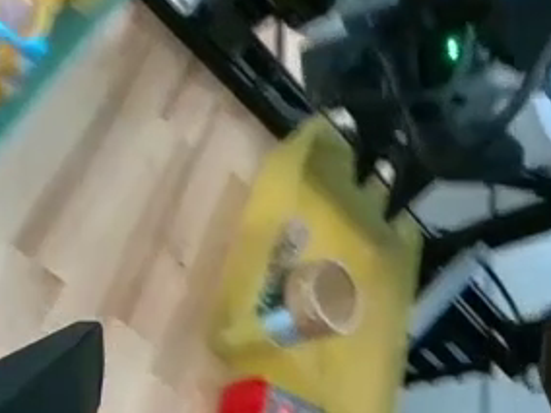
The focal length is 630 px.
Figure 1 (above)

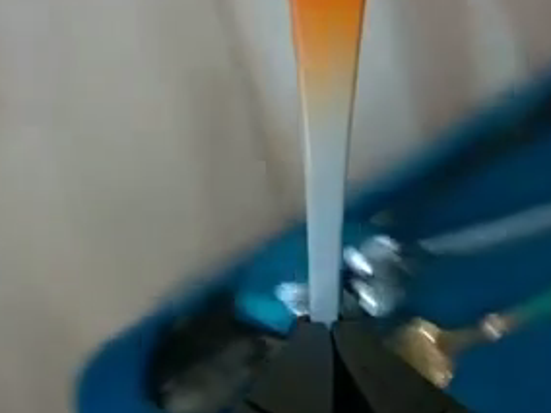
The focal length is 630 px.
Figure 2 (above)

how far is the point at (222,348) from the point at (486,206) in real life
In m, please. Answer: 0.109 m
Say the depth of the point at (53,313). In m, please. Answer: 0.227 m
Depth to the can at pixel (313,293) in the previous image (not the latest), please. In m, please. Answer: 0.440 m
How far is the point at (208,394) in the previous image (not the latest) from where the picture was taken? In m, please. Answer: 0.482 m
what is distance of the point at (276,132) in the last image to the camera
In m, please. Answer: 0.227 m
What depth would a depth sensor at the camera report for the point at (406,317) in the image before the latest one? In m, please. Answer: 0.600 m
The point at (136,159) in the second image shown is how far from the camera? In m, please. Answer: 0.225 m
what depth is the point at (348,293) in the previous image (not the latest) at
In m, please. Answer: 0.472 m
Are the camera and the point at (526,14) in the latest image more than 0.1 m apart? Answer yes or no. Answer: yes
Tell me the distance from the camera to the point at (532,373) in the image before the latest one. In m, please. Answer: 0.874 m
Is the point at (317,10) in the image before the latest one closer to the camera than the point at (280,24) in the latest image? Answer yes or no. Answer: no
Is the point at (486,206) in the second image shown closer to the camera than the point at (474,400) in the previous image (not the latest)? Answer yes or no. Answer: yes
